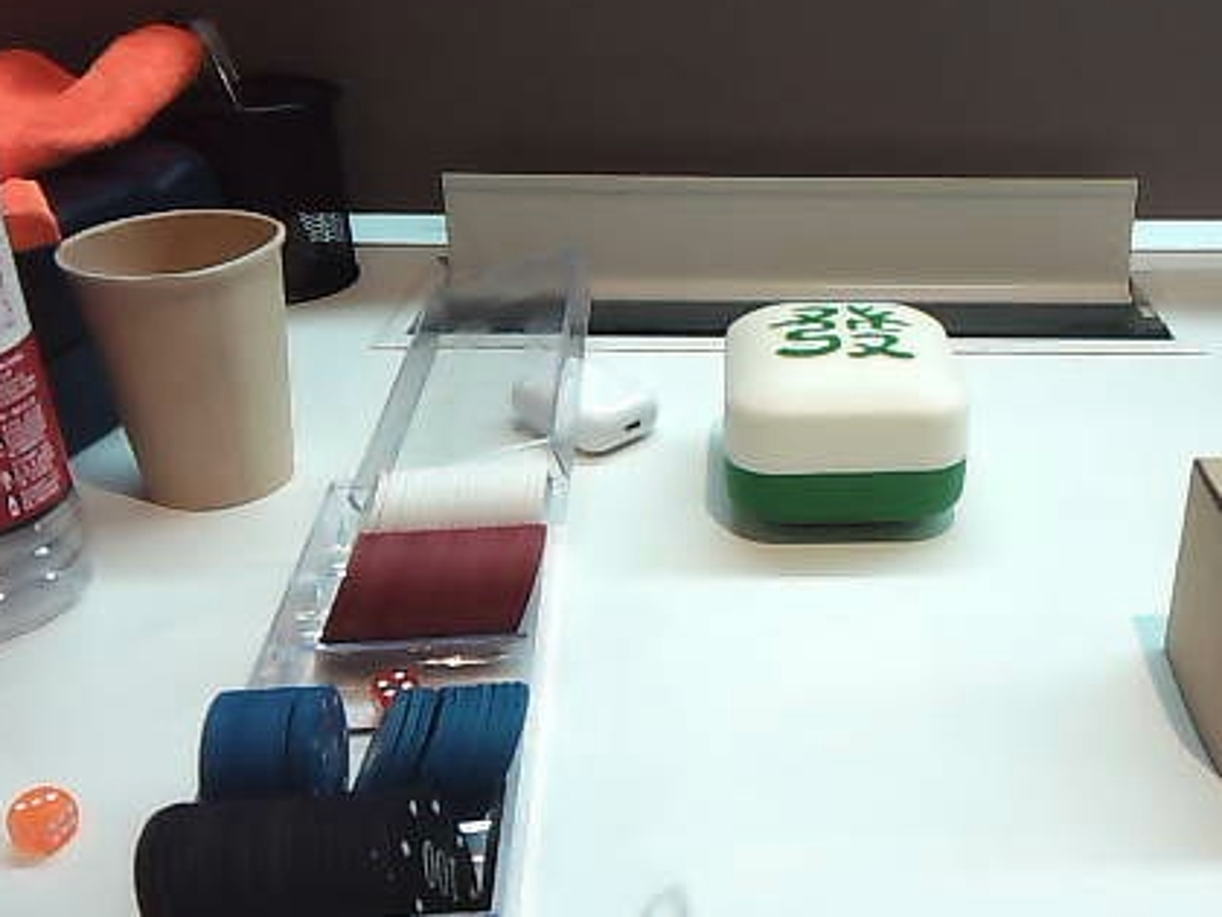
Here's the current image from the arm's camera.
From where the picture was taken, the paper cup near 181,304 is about 442 millimeters away.
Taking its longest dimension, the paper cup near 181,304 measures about 109 millimeters.
